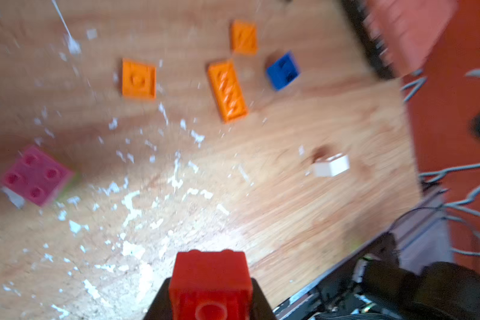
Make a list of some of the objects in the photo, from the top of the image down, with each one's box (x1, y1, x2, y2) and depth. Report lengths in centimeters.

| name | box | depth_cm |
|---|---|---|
| orange toy brick | [231, 20, 258, 55] | 25.7 |
| blue toy brick | [267, 52, 299, 90] | 26.5 |
| orange toy brick | [122, 59, 156, 99] | 20.8 |
| orange toy brick | [208, 61, 248, 123] | 24.5 |
| white toy brick | [313, 153, 350, 177] | 28.1 |

